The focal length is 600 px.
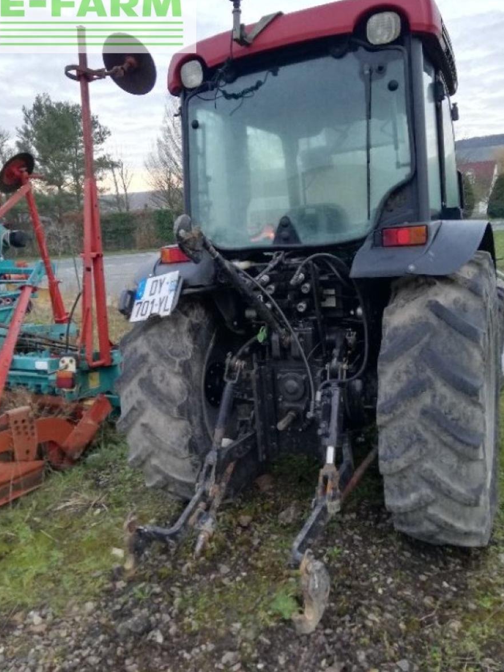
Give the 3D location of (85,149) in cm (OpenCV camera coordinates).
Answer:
(-113, -127, 413)

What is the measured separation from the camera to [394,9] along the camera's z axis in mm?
2425

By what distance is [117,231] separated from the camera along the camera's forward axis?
28.7m

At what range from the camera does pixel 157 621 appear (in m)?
2.26

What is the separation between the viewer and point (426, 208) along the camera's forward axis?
8.27 ft

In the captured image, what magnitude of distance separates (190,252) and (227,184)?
0.78 m

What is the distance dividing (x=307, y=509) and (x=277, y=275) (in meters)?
1.18

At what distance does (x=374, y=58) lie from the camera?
8.27 ft

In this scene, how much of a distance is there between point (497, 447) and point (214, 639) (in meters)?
1.67

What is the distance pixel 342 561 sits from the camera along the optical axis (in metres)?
2.54

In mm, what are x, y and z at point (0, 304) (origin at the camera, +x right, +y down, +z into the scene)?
(-2314, -292, 5566)

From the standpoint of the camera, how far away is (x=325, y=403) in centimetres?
256

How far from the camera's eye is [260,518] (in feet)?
9.71

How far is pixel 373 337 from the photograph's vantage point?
279cm

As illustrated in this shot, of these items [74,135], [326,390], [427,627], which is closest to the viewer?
[427,627]

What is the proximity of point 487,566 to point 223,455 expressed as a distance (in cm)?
120

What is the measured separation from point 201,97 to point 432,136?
112 centimetres

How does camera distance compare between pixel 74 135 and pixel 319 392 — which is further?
pixel 74 135

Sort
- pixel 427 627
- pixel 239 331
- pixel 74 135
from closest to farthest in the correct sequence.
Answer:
1. pixel 427 627
2. pixel 239 331
3. pixel 74 135

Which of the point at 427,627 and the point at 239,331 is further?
the point at 239,331

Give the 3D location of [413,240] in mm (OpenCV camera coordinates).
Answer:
(634, -376, 2363)

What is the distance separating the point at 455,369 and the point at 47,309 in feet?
28.7
